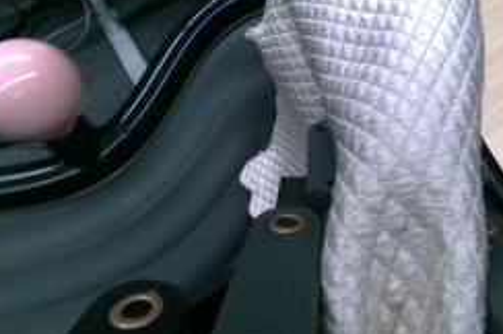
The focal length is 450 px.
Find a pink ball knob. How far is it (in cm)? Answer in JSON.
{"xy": [21, 87], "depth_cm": 13.1}
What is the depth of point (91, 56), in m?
1.564
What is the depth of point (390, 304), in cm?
6.9
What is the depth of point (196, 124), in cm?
18.3
